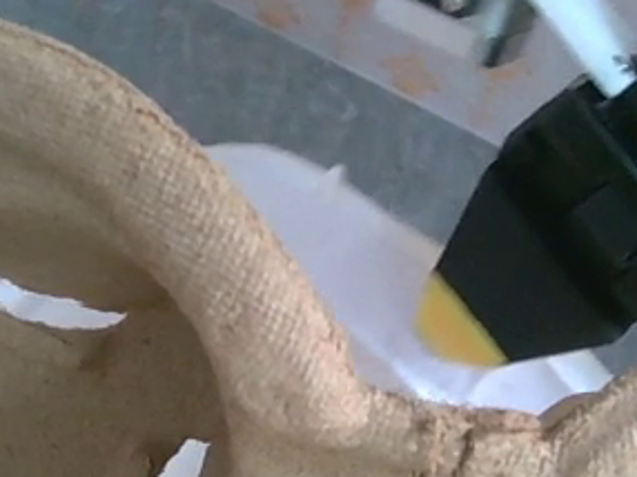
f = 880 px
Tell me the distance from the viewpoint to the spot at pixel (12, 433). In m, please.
0.10 m
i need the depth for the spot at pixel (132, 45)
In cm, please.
74 cm
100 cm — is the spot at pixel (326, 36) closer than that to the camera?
yes
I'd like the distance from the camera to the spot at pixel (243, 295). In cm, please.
6 cm
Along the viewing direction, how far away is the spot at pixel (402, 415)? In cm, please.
6 cm
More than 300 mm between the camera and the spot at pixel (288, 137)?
yes
